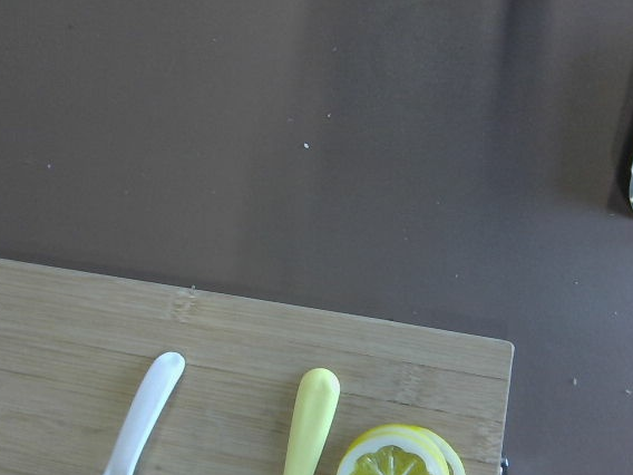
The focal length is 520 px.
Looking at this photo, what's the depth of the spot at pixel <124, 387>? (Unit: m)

0.295m.

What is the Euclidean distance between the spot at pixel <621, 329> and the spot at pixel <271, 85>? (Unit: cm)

About 25.2cm, straight-line.

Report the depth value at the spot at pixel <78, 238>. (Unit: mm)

The depth is 327mm.

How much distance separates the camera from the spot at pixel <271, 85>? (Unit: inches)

Somewhere near 12.8in.

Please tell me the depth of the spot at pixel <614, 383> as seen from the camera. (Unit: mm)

284mm or so.

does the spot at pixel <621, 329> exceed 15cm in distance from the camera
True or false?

True

